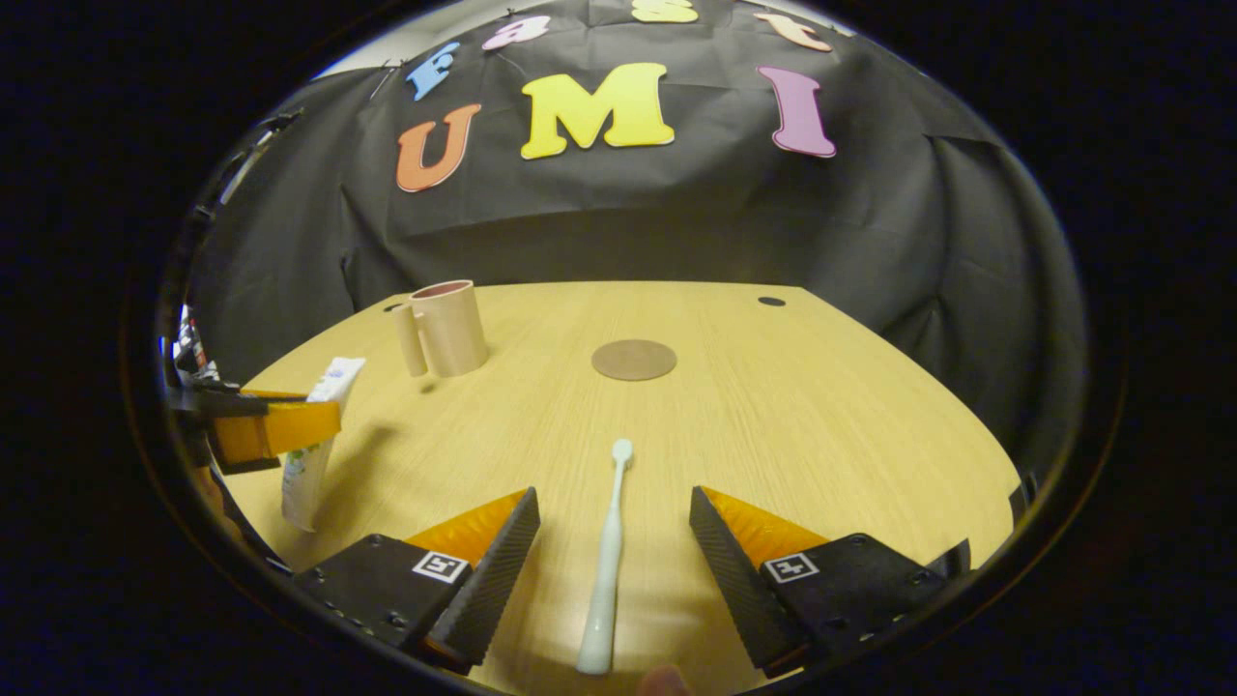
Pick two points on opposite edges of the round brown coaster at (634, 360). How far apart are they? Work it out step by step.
True size ≈ 8.8 cm
Opposite edges: (591, 360), (676, 360)
Apparent size = 676 - 591 = 85 px
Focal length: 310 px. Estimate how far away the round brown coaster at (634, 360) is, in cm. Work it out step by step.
Depth = focal length × true size / apparent size = 310 × 8.8 / 85 = 32.1 cm
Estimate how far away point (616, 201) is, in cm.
59.0
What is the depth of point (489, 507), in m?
0.114
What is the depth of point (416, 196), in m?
0.600
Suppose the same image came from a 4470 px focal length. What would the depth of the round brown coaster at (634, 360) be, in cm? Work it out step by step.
Depth = focal length × true size / apparent size = 4470 × 8.8 / 85 = 462.8 cm
